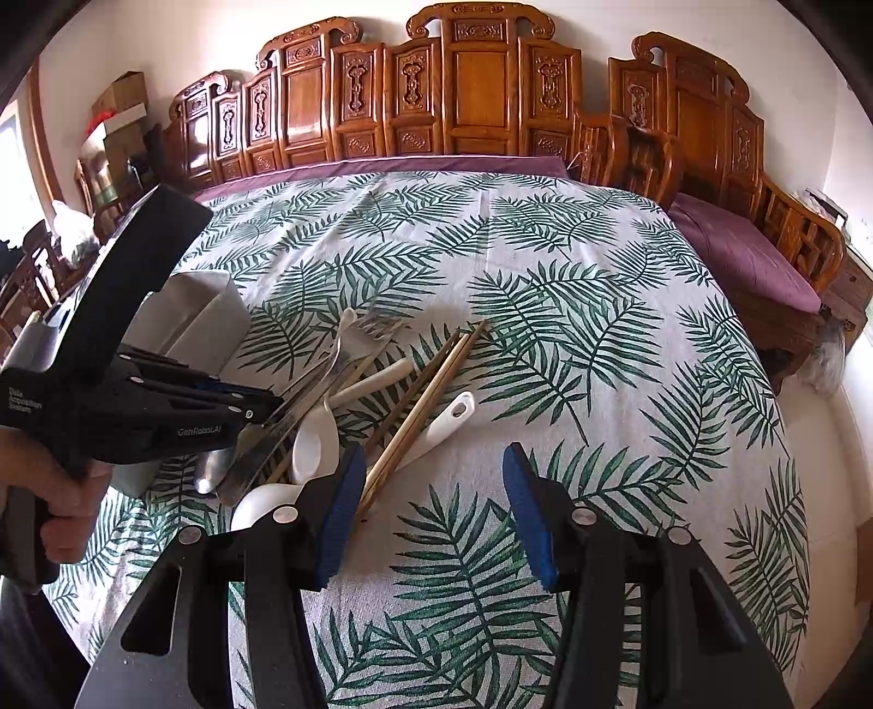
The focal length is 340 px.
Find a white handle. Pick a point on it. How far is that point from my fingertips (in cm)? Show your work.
Where the fingertips would meet: at (437, 460), depth ≈ 12.9 cm
White handle: at (456, 414), depth ≈ 19.7 cm
Forward = object depth - fingertip depth = 19.7 - 12.9 = 6.8 cm
Right of the fingertips ≈ 1.2 cm
Down from the fingertips ≈ -0.9 cm
Total distance = sqrt(forward^2 + right^2 + down^2) = sqrt(6.8^2 + 1.2^2 + (-0.9)^2) = 7.0 cm
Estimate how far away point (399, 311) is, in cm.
27.2
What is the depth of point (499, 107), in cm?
86.5
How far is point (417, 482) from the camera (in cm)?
17.8
